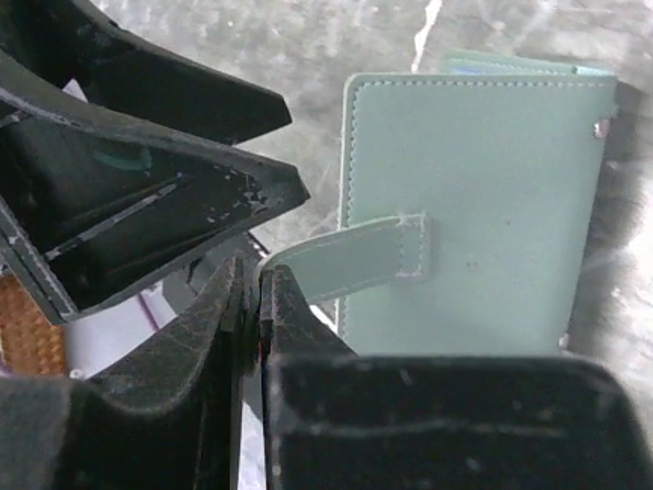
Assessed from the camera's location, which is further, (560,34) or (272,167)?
(560,34)

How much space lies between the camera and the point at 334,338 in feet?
0.322

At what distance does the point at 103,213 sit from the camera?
0.171 metres

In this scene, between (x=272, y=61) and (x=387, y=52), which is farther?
(x=272, y=61)

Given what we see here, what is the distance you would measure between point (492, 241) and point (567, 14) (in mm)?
84

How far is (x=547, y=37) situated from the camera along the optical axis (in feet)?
0.674

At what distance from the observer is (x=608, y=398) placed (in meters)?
0.035

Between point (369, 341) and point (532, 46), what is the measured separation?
118mm

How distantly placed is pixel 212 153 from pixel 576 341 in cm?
14.6

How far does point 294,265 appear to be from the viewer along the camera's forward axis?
0.526 feet

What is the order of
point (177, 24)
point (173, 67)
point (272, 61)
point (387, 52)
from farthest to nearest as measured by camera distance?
1. point (177, 24)
2. point (272, 61)
3. point (387, 52)
4. point (173, 67)

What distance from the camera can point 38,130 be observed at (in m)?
0.158

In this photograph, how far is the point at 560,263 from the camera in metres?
0.186

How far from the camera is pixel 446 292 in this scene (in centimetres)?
18.9

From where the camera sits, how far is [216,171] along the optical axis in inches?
6.96

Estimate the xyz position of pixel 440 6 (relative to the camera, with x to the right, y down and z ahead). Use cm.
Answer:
(4.6, -9.6, 23.5)

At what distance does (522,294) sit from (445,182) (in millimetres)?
44

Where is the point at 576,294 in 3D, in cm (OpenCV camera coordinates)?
(8.8, 1.7, 21.9)

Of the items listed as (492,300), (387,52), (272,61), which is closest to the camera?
(492,300)

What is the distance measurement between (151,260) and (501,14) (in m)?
0.152

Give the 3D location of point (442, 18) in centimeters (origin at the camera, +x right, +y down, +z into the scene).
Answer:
(4.6, -9.1, 23.6)

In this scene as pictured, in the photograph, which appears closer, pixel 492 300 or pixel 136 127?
pixel 136 127

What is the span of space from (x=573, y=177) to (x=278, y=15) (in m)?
0.200
